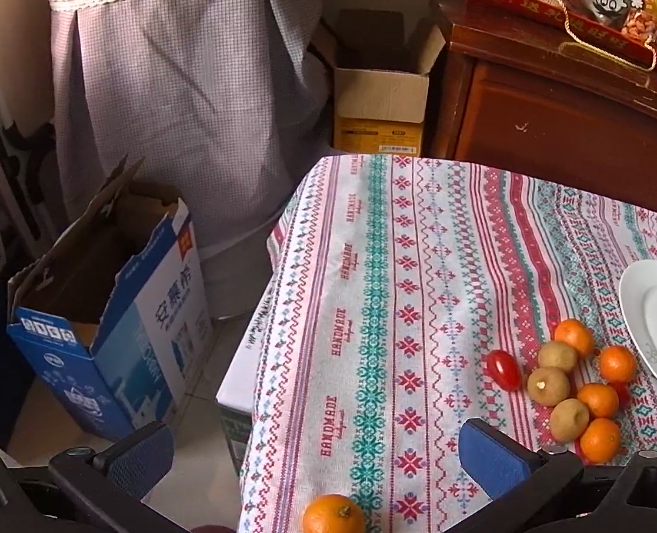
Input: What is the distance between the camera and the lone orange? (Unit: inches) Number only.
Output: 7.1
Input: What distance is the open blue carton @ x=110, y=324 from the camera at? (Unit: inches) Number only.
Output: 15.4
